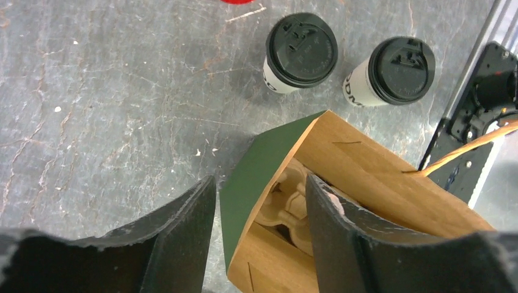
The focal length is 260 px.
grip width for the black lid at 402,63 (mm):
86
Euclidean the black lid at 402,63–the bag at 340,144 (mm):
205
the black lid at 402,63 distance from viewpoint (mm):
334
